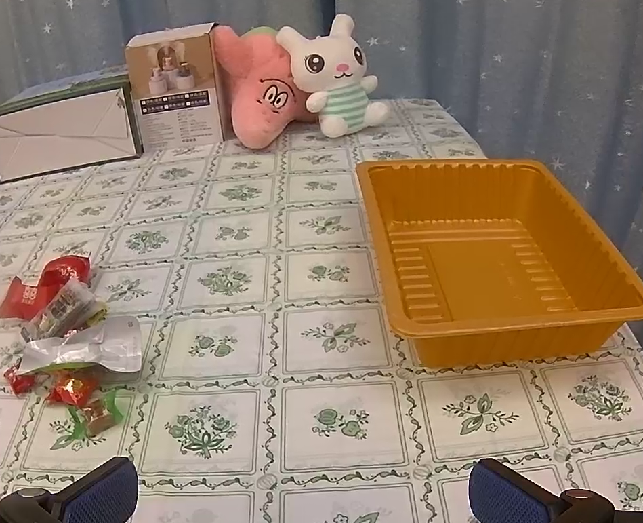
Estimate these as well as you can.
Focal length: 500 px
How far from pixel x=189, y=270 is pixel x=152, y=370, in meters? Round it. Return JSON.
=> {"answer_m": 0.14}
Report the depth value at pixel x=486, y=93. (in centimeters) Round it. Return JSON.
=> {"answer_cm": 96}
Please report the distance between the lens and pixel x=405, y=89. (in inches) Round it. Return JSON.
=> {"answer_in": 37}
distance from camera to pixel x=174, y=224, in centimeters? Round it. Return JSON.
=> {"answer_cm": 58}
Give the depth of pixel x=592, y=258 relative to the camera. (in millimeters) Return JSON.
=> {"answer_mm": 412}
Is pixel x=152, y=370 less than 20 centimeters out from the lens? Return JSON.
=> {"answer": false}
